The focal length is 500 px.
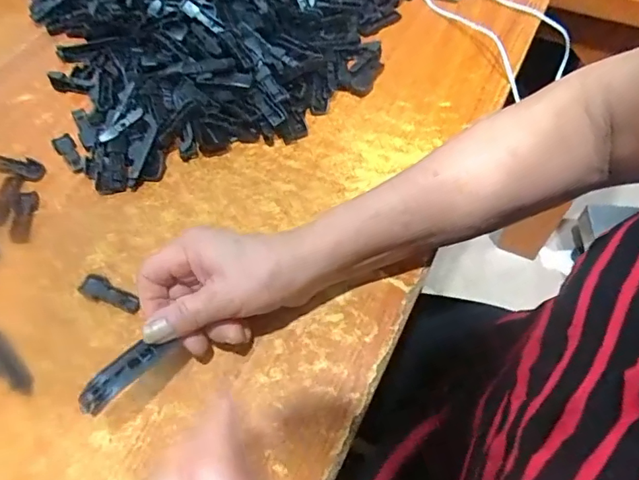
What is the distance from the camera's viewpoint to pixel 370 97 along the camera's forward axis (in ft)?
1.624

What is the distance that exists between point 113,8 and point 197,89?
172mm

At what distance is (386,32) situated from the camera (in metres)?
0.544

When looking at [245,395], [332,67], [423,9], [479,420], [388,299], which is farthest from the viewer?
[423,9]

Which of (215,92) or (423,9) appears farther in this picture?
(423,9)

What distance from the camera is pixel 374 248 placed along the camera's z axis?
340 mm

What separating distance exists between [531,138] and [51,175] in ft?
1.342

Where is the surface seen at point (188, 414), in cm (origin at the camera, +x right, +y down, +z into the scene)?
(-9.0, 11.9, 33.8)

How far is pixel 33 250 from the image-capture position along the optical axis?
1.365 feet

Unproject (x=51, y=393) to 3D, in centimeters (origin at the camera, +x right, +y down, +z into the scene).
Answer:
(-19.0, 10.9, 35.1)

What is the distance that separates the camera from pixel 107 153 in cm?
44.7

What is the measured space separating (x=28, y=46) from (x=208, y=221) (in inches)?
13.59

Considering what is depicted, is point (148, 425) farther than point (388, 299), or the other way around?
point (388, 299)

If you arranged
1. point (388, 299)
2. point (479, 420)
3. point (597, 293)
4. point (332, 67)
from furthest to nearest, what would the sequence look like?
point (332, 67) → point (388, 299) → point (479, 420) → point (597, 293)

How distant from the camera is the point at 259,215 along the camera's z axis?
1.395 feet

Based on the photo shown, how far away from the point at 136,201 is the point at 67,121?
0.446 ft

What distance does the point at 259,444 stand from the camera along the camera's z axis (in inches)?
12.77

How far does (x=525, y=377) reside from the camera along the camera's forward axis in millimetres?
253

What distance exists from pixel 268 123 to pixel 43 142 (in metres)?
0.220

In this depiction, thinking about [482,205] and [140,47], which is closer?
[482,205]

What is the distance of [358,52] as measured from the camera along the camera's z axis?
1.690 ft

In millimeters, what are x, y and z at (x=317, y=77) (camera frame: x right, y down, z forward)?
(-2, -155, 474)

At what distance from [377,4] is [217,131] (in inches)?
10.13
